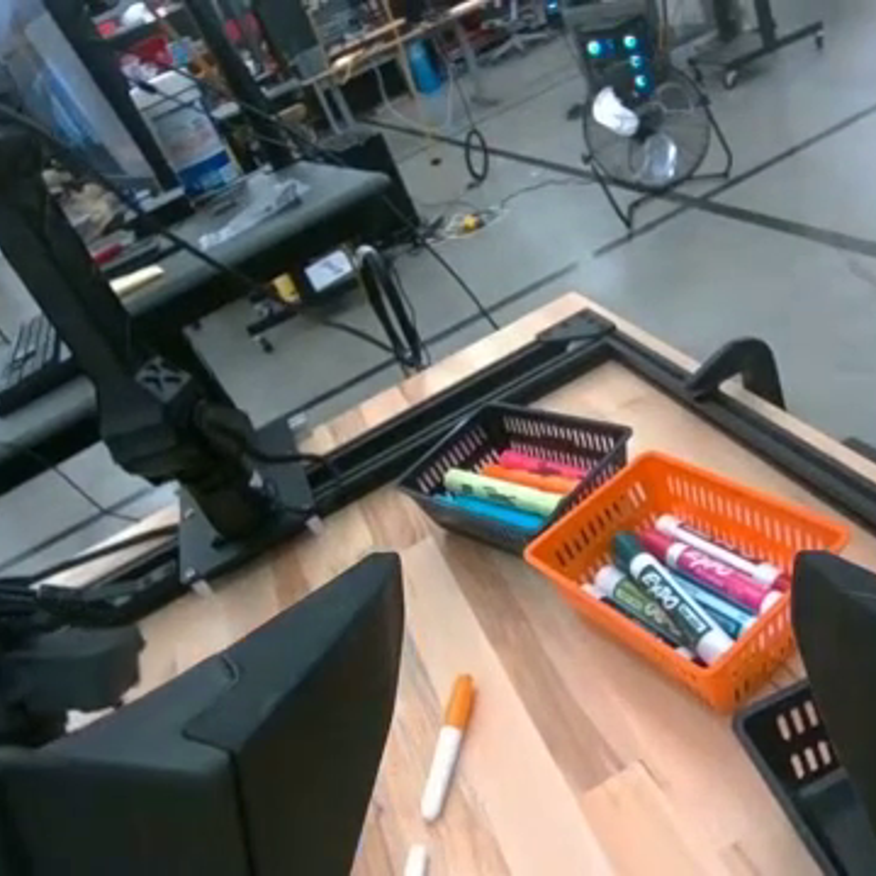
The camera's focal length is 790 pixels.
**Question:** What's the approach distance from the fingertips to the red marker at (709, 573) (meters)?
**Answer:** 0.300 meters

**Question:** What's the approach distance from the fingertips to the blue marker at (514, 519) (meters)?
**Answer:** 0.394 meters

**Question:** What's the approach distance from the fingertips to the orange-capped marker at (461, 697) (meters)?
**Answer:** 0.285 meters

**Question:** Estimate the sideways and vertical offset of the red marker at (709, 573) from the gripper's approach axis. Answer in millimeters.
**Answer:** 96 millimeters right, 174 millimeters down

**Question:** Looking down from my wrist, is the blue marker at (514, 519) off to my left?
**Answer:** yes

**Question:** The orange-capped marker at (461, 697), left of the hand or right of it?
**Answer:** left

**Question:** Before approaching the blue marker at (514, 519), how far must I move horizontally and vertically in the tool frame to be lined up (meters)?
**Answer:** 0.016 meters left, 0.187 meters down

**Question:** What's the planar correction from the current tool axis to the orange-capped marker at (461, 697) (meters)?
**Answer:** 0.046 meters left, 0.249 meters down

